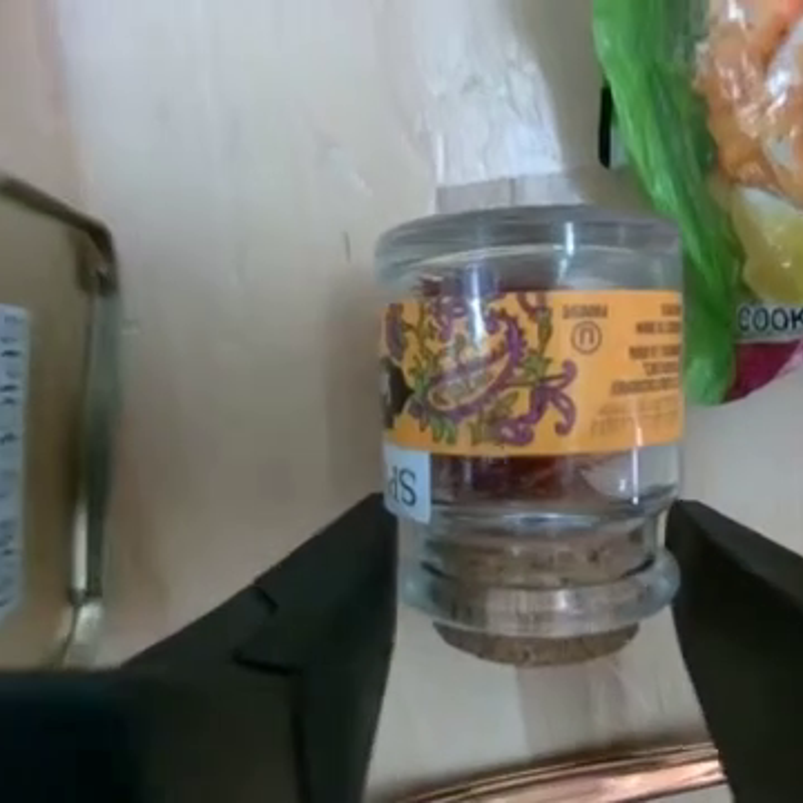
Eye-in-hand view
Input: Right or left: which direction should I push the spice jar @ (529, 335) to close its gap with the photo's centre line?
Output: left
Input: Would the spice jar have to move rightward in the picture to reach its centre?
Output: no
